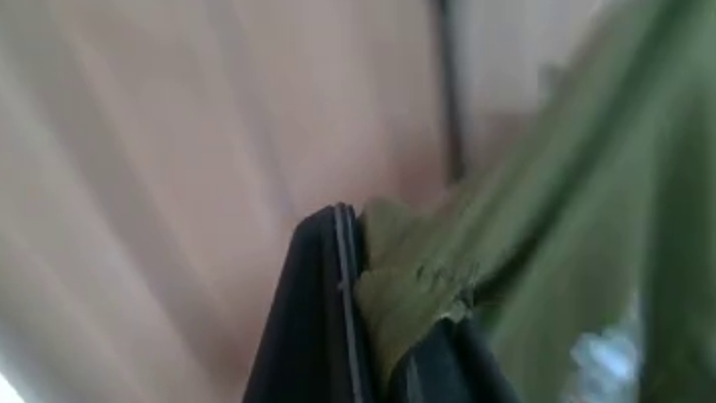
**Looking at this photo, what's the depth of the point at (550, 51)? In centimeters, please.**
About 118.8 centimeters.

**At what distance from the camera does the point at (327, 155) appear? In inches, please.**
About 36.4 inches.

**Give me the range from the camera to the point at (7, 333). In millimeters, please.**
About 695 millimeters.

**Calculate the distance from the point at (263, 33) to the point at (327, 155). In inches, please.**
About 8.3 inches.

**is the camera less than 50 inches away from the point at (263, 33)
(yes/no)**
Yes.

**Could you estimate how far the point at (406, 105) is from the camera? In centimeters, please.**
About 96.9 centimeters.

